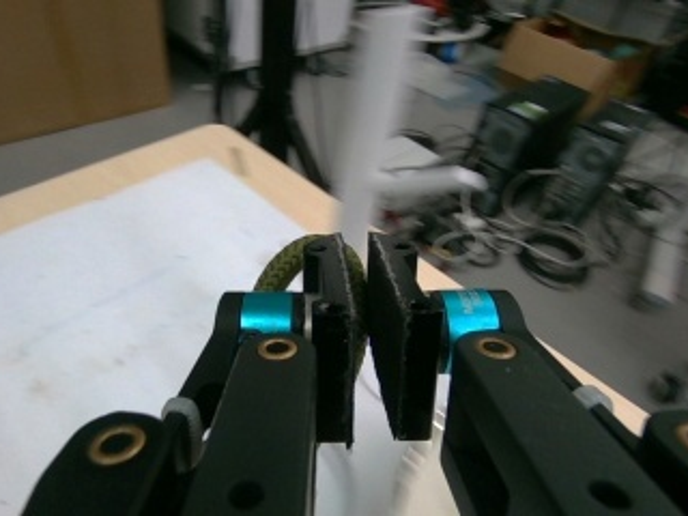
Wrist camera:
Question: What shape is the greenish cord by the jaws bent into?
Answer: It's bent into a curved loop.

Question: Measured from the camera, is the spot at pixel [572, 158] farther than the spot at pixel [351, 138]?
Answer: Yes.

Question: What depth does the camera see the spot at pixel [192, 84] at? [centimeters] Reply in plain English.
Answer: Along the camera's viewing axis, the spot at pixel [192, 84] is 210 cm out.

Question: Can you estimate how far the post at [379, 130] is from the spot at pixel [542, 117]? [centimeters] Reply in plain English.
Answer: Straight-line distance, the spot at pixel [542, 117] to the post at [379, 130]: 141 cm.

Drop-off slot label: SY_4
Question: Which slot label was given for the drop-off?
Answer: SY_4

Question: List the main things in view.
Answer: gripper, table, white sheet, greenish cord, white post, cables, cardboard boxes, black stand

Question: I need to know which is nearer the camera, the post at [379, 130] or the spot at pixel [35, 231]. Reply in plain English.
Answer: The post at [379, 130] and the spot at pixel [35, 231] differ in depth, and the closer of them is the post at [379, 130].

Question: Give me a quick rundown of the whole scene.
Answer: A black two-jaw gripper with blue bands is over a light wood table with a big white sheet on it, and a greenish loop of cord is at the jaws. A blurry white post with a side peg stands just beyond. The floor behind is cluttered with cables, dark boxy electronics and cardboard boxes.

